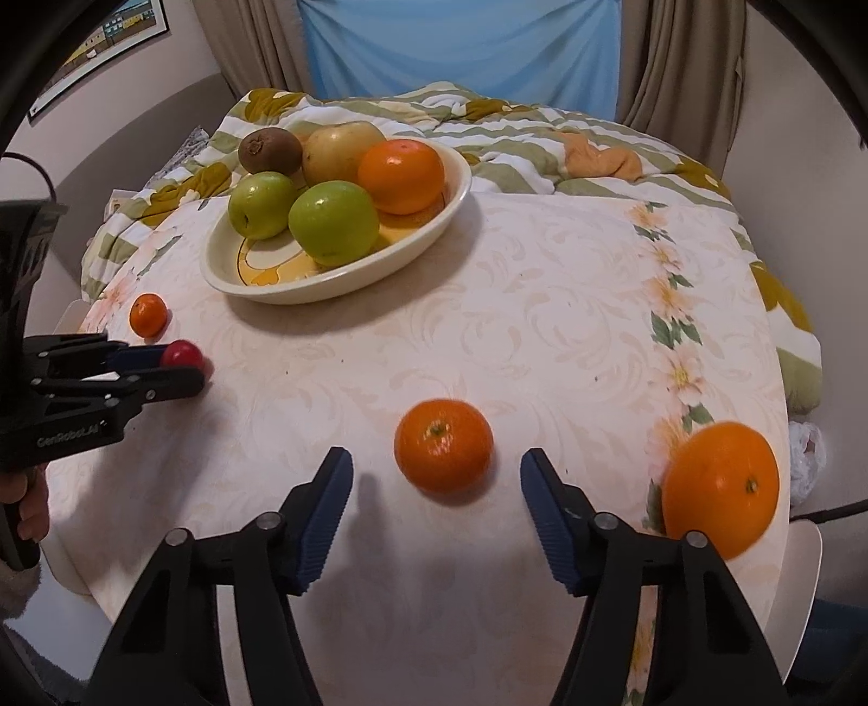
I need the width of the bigger orange at column 444, row 442.
(A) 0.8 in
(B) 1.4 in
(C) 0.5 in
Answer: (B) 1.4 in
the kiwi or the bigger orange at column 444, row 442 nearer to camera
(A) the bigger orange
(B) the kiwi
Answer: (A) the bigger orange
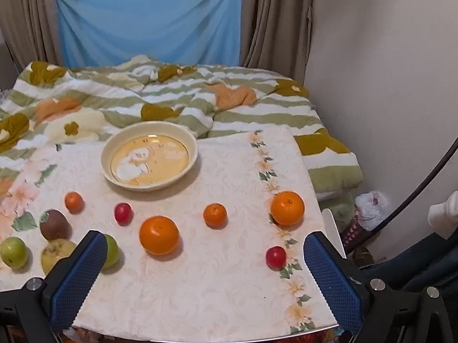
I need the width of the large orange at column 158, row 231.
(A) 2.2 in
(B) 4.5 in
Answer: (A) 2.2 in
the striped quilt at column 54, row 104 or the red cherry tomato at column 276, row 254 nearer to camera
(A) the red cherry tomato
(B) the striped quilt
Answer: (A) the red cherry tomato
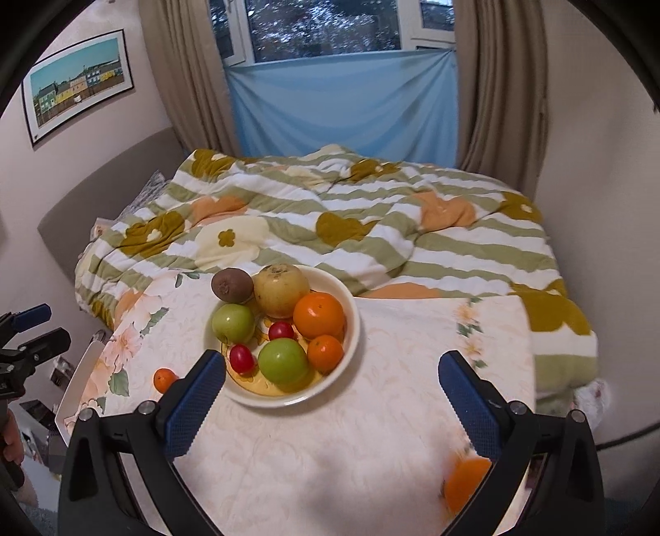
I need the width of the small orange at column 324, row 350.
(A) 2.3 in
(B) 1.5 in
Answer: (B) 1.5 in
the bowl or the small orange at column 324, row 350 nearer to camera
(A) the bowl
(B) the small orange
Answer: (B) the small orange
